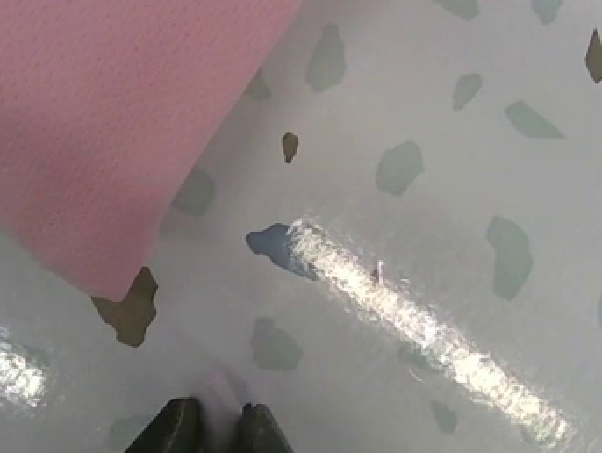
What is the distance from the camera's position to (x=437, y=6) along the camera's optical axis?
151mm

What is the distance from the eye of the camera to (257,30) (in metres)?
0.104

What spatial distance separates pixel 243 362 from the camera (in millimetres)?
149

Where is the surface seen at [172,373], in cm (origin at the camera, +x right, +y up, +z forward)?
(-2.8, -3.2, 14.7)

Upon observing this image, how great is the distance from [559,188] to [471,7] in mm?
43

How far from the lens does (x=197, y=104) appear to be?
0.339 ft

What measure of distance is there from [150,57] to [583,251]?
10.6cm

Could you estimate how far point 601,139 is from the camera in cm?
15.6

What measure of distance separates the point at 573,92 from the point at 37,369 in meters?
0.131

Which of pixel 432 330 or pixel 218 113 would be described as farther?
pixel 432 330

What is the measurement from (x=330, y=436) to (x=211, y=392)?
0.095 ft

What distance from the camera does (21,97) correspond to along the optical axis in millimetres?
98

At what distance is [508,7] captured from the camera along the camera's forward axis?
0.153m

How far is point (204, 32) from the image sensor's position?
10.2cm

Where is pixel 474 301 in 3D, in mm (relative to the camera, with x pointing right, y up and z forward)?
(38, -17, 154)

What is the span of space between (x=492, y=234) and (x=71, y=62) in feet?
0.317

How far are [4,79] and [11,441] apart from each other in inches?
3.35

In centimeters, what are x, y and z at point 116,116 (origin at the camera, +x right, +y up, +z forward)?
(-2.7, 1.6, 10.1)

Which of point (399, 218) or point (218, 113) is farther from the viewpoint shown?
point (399, 218)

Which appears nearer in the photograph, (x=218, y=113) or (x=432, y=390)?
(x=218, y=113)

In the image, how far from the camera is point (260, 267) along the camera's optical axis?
0.149 meters
